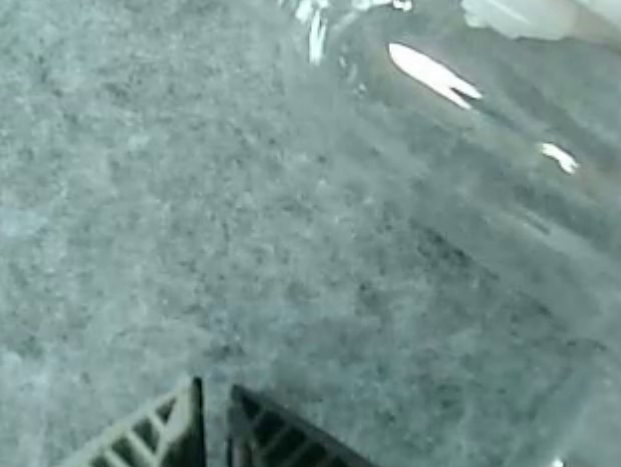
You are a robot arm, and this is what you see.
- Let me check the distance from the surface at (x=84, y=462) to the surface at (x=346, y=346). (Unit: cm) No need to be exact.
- 6 centimetres
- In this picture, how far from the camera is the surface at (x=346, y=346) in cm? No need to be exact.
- 16 centimetres
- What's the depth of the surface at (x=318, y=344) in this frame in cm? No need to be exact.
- 16 centimetres
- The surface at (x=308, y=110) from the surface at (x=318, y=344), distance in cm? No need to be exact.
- 4 centimetres
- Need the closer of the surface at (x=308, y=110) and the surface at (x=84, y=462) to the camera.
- the surface at (x=84, y=462)
